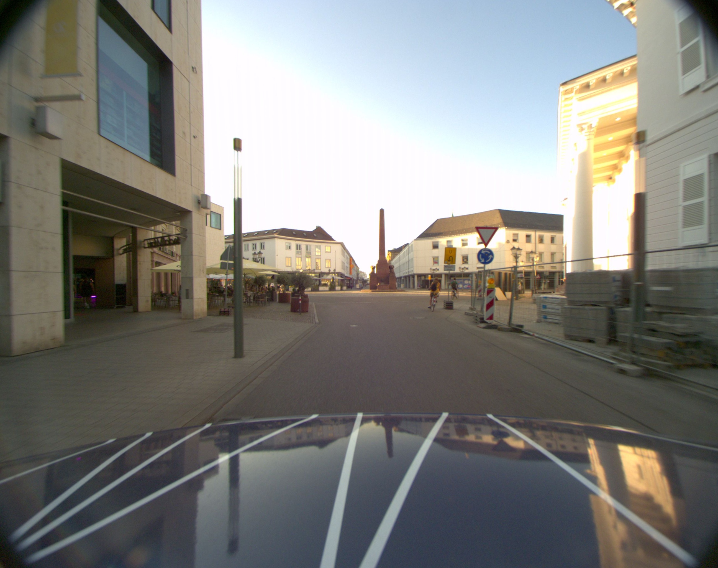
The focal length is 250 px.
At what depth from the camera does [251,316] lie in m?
11.9

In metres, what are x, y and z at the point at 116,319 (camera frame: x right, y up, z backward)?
(-10.07, -1.35, -10.40)

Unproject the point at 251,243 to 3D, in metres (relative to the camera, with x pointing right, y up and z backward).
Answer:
(-23.57, 9.26, -54.31)

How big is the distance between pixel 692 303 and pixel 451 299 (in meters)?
16.9

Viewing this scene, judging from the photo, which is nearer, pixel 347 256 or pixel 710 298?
pixel 710 298

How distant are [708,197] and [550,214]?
60913 millimetres

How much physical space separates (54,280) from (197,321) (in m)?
4.84

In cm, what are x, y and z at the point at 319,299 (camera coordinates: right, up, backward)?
(-383, -119, -2355)

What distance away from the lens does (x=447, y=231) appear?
189 ft

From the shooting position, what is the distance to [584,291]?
6045 millimetres

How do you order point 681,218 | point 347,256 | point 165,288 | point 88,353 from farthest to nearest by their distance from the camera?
1. point 347,256
2. point 165,288
3. point 681,218
4. point 88,353

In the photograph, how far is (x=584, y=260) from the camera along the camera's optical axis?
17.2 meters

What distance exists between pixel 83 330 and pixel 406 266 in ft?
223

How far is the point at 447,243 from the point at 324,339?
53646 millimetres

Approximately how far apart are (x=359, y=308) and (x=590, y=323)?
1093 cm

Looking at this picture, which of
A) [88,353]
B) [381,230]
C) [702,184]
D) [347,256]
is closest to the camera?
[88,353]

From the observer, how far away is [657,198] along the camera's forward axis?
359 inches

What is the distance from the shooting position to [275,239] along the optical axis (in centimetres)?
5160

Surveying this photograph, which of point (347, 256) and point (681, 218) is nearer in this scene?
point (681, 218)

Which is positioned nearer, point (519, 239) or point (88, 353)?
point (88, 353)

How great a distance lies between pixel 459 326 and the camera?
884 centimetres

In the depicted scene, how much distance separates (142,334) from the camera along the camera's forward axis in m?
7.64

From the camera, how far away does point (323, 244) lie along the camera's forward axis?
5835 centimetres
